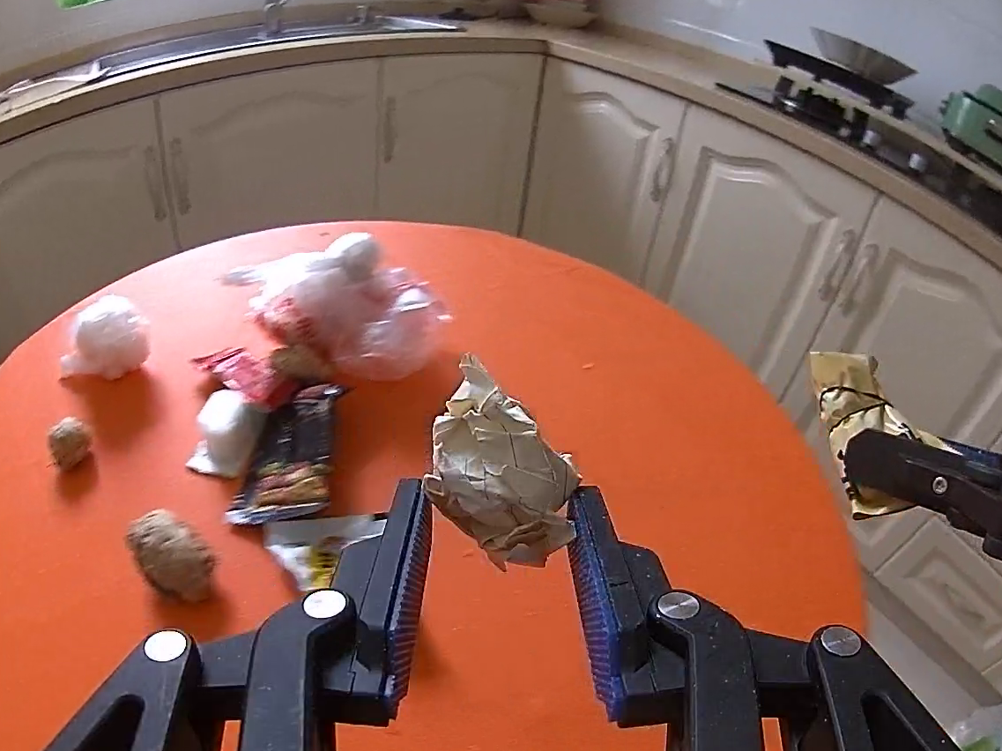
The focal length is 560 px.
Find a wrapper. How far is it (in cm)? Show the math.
Location: (496, 479)
Endpoints: (440, 415), (563, 545)
Size in the image = sqrt((563 - 440)^2 + (545 - 415)^2) = 179 px
Physical size ≈ 3.8 cm
Distance = focal length * physical size / size in the image = 560 * 3.8 / 179 = 11.9 cm
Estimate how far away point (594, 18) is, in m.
1.653
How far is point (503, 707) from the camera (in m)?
0.188
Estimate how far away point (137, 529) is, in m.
0.202
